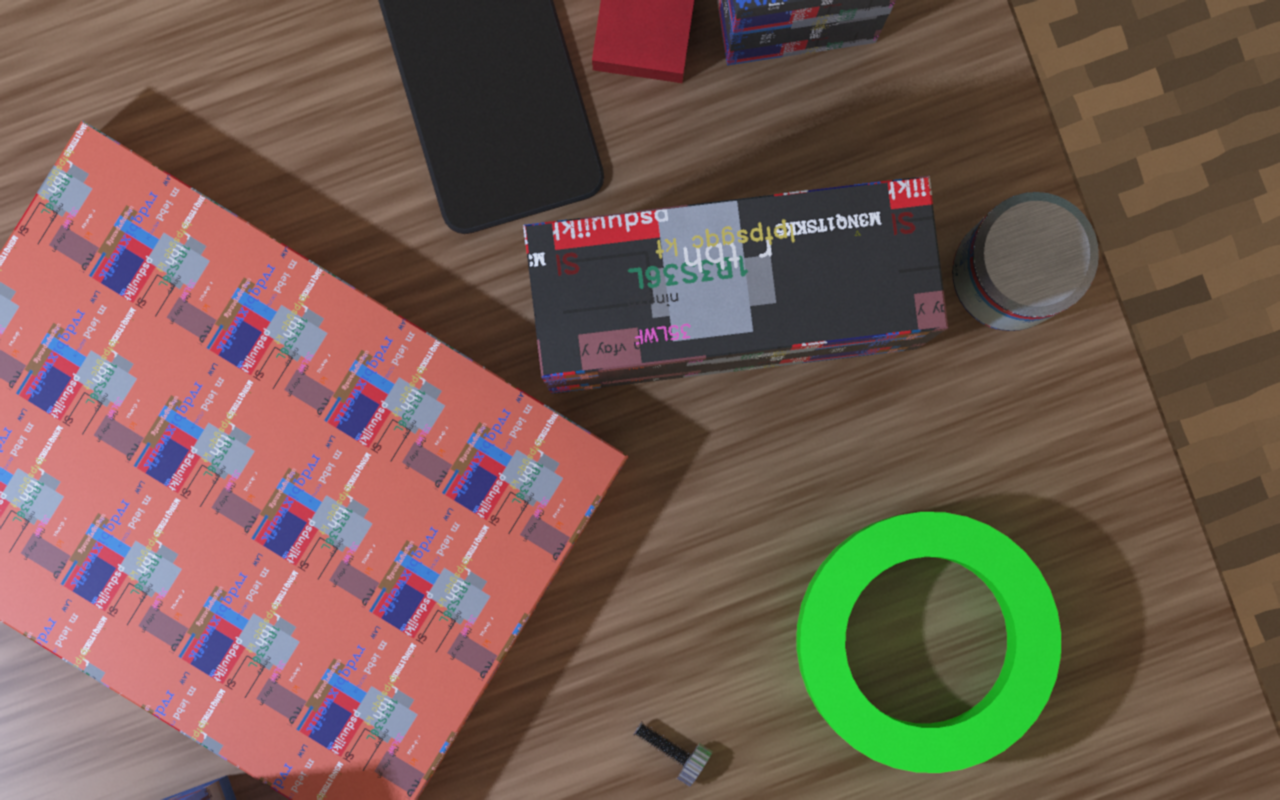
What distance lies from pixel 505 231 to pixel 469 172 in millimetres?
32

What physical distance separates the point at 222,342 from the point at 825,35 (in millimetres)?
299

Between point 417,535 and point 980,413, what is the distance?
0.869ft

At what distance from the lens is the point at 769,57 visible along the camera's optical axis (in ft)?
6.401

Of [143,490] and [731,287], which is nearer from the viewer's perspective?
[731,287]

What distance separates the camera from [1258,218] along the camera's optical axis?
2.885 meters

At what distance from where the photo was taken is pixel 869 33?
1.915 m

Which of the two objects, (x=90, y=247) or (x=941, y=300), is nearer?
(x=941, y=300)

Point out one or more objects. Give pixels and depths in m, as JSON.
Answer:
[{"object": "bolt", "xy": [677, 754], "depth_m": 1.937}, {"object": "box", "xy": [736, 284], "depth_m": 1.755}]

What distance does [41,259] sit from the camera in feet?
6.231

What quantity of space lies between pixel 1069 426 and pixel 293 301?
35.7 cm

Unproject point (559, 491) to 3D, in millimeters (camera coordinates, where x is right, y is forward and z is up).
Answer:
(-36, 1896, -40)

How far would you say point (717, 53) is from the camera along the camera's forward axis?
1959 mm

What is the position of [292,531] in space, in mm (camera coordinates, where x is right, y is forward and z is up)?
(-153, 1895, -58)

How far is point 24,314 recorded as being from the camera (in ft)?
6.229

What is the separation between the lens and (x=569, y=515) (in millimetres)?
1896

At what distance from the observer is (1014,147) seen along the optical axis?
1.958 meters

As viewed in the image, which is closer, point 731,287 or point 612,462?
point 731,287
